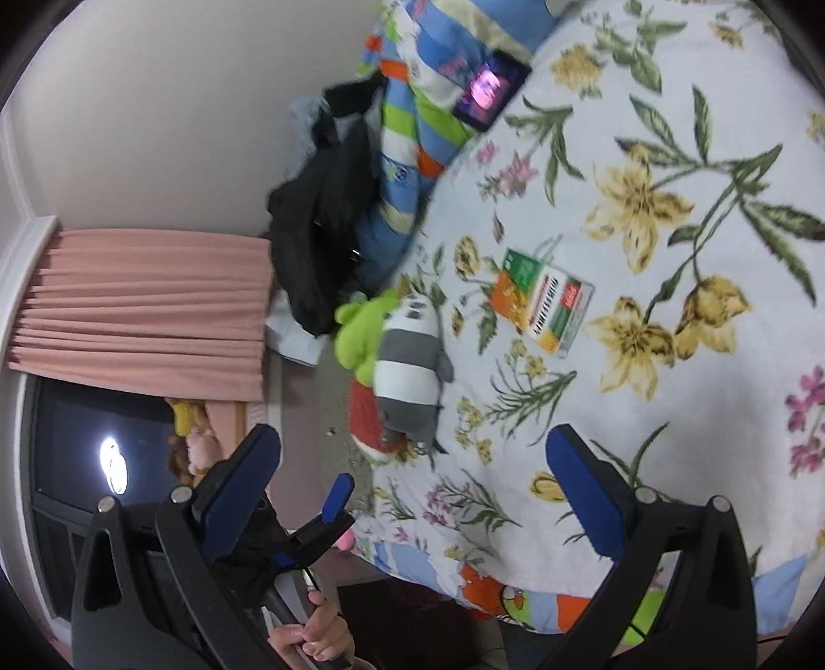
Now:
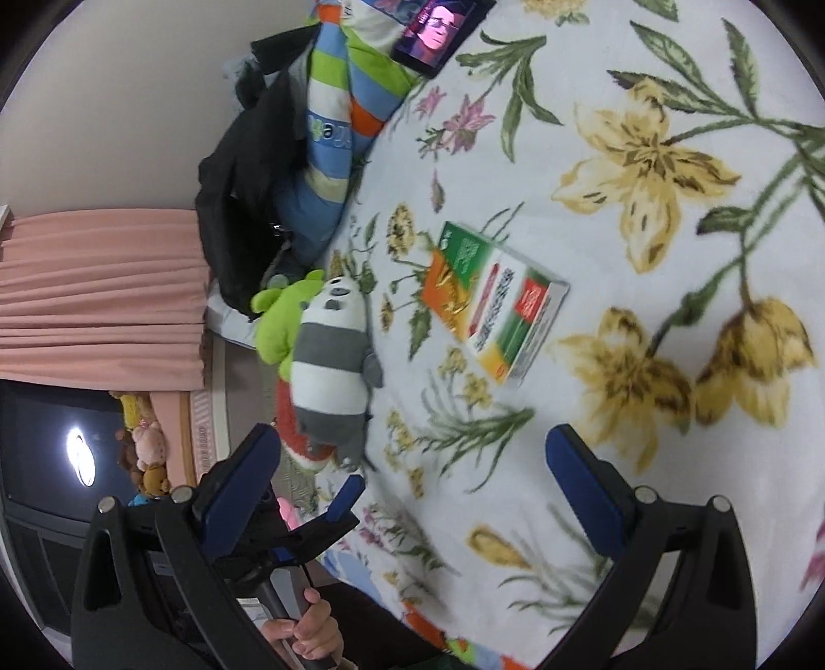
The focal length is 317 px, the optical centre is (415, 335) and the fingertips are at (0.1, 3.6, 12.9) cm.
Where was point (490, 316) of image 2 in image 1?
[543, 310]
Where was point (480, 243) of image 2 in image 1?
[534, 263]
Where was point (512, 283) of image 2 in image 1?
[557, 287]
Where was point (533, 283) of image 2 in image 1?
[571, 285]
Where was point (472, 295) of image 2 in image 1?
[530, 298]
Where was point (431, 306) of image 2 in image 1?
[498, 311]
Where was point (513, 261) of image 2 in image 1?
[557, 273]
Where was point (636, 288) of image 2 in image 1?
[634, 283]
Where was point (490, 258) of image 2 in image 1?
[542, 272]
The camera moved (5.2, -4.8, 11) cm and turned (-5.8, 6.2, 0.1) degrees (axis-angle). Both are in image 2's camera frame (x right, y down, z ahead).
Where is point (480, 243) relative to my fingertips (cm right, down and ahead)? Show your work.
Same point in image 1: (534, 263)
Lens distortion: too large to triangulate
Depth ~ 24.5 cm
Right of the camera ~ 5.3 cm
Down from the camera ~ -7.4 cm
Offset = (right, down, depth) - fingertips = (5.3, -7.4, 24.5) - (0.1, 3.6, 12.9) = (5.2, -11.0, 11.6) cm
Between the fingers? no
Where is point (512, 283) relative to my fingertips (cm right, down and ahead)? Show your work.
Same point in image 1: (557, 287)
Lens distortion: too large to triangulate
Depth ~ 21.3 cm
Right of the camera ~ 6.9 cm
Down from the camera ~ -3.6 cm
Offset = (right, down, depth) - fingertips = (6.9, -3.6, 21.3) - (0.1, 3.6, 12.9) = (6.8, -7.2, 8.4) cm
Between the fingers? no
